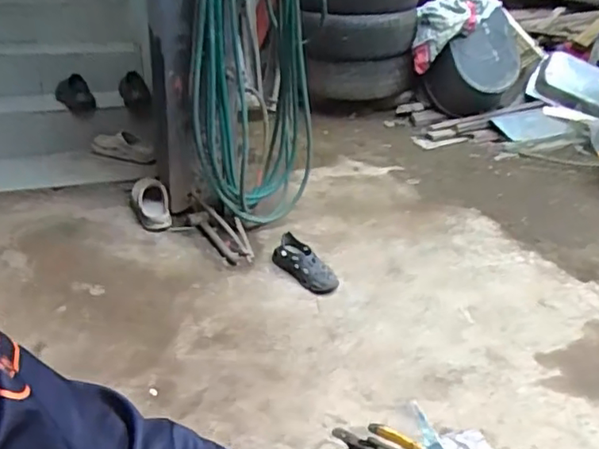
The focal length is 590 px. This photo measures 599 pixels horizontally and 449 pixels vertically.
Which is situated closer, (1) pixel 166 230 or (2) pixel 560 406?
(2) pixel 560 406

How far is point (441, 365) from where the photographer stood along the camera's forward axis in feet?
5.30

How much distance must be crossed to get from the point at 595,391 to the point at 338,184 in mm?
1457

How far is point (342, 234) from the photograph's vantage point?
7.611 ft

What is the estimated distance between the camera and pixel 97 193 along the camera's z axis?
2.23m

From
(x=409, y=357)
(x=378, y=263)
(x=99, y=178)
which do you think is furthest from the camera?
(x=99, y=178)

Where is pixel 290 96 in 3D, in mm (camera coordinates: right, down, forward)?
(-43, -634, 2915)

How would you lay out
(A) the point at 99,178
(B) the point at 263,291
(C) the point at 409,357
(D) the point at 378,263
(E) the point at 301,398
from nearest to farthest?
(E) the point at 301,398 < (C) the point at 409,357 < (B) the point at 263,291 < (D) the point at 378,263 < (A) the point at 99,178

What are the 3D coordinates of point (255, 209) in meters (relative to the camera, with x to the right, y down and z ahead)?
(-0.165, -0.055, 2.222)

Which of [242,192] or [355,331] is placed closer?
[355,331]

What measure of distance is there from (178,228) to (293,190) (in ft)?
2.66

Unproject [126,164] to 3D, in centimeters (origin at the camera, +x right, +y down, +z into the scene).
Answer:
(-70.1, -24.3, 239.3)

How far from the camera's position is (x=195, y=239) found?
81.12 inches

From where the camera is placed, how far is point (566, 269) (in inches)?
87.95

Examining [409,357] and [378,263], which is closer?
[409,357]

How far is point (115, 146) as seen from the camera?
240.2 cm

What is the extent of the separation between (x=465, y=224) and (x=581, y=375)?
0.96 m

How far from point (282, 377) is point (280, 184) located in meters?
0.95

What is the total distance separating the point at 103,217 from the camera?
6.992 ft

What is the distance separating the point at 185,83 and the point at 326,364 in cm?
107.0

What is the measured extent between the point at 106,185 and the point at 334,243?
35.51 inches

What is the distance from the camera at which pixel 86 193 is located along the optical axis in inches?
86.41

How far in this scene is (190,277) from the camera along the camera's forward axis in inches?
72.90
